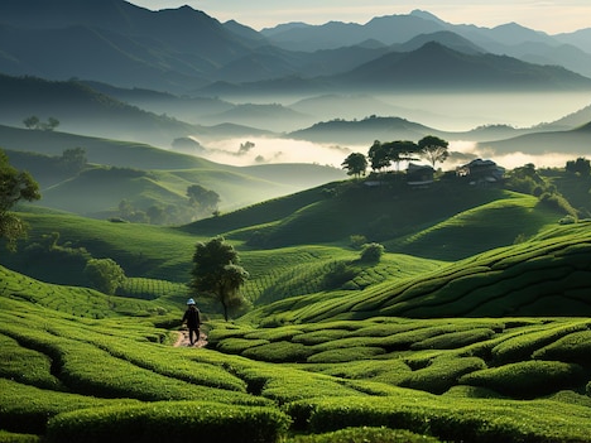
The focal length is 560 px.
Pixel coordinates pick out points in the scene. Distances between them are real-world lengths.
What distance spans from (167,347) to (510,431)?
112 feet

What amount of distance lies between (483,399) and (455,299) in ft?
110

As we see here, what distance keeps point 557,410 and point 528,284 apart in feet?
116

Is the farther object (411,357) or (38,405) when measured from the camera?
(411,357)

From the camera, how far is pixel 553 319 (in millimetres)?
49963

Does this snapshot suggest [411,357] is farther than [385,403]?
Yes

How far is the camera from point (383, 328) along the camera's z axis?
5625 cm

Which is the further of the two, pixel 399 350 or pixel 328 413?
pixel 399 350

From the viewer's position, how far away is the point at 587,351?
35.2 m

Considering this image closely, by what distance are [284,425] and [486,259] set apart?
190ft

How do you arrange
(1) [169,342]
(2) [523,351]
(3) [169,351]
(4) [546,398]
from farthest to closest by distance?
(1) [169,342] > (3) [169,351] > (2) [523,351] > (4) [546,398]

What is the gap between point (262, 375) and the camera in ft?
122

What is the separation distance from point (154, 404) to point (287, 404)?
671 centimetres

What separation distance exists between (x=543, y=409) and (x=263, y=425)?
14.3 metres

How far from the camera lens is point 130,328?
215 feet

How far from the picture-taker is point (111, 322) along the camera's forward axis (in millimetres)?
73667

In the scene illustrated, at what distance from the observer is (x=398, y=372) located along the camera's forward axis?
39801mm

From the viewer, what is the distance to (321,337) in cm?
5656

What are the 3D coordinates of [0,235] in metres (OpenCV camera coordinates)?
(-39.80, 1.88, 77.48)

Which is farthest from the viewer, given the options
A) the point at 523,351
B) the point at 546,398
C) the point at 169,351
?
the point at 169,351

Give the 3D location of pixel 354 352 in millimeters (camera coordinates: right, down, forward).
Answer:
(5184, 11546, 48769)

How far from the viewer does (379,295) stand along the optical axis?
251 feet

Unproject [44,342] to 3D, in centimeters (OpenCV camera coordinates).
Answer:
(-1770, 858, 4038)
